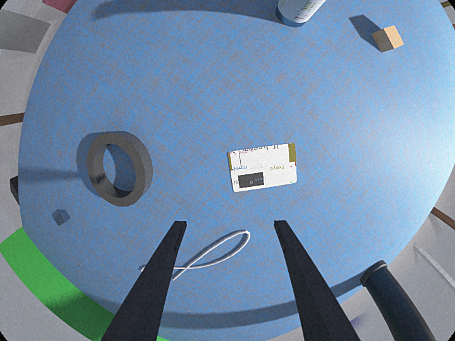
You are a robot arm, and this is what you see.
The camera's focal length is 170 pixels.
fingertip approach distance the roll of tape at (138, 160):
3.3 in
up-down alignment to the block at (62, 218), tool frame:
down by 3.8 in
Vertical direction from the gripper axis to the surface at (180, 77) in wrist view:
up
the block at (62, 218) along-axis offset from the gripper tips:
3.4 in
closest to end effector among the card and the surface at (351, 87):
the card
the block at (62, 218) lateral side relative to the gripper:
left
